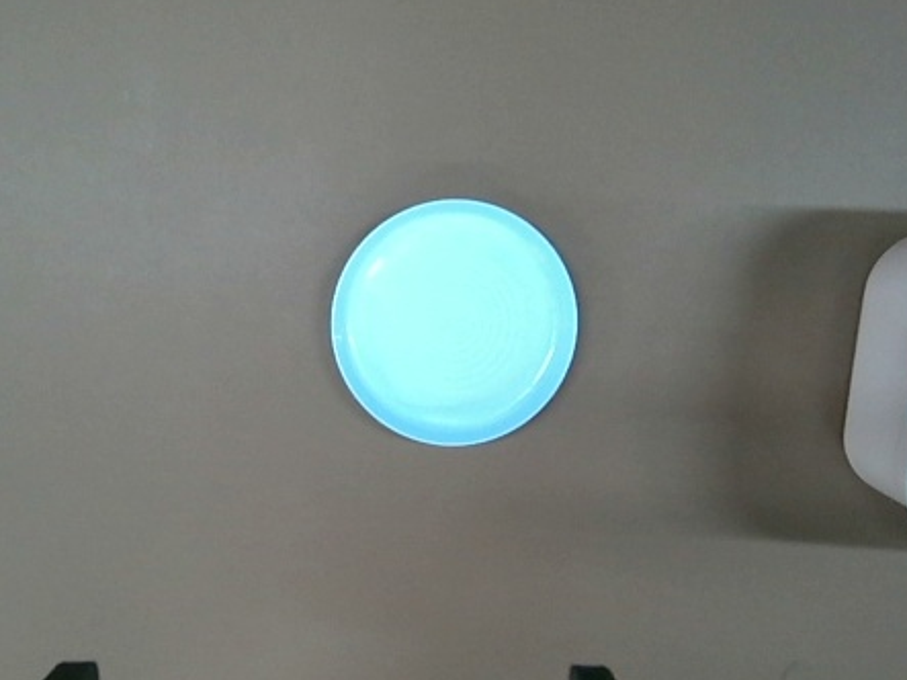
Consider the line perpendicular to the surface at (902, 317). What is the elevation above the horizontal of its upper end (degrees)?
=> Roughly 11 degrees.
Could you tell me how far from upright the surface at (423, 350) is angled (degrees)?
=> Roughly 89 degrees.
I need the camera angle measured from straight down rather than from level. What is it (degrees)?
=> Roughly 4 degrees.
